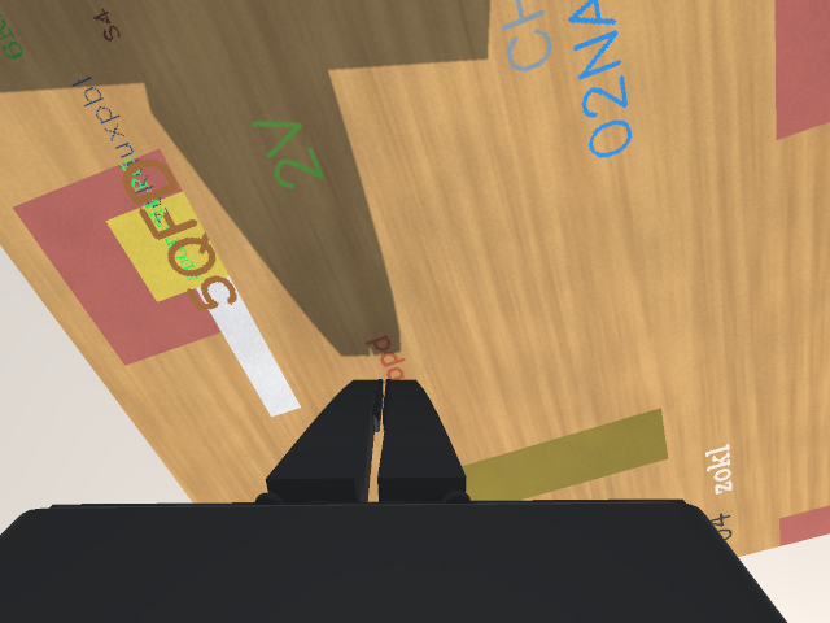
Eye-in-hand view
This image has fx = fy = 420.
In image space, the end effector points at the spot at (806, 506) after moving down.
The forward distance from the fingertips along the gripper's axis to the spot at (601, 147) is 0.01 metres.
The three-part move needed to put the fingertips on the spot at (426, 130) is 0.01 metres right, 0.07 metres up and 0.01 metres forward.
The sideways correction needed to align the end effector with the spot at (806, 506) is 0.16 metres right.
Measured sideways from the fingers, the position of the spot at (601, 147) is 0.06 metres right.
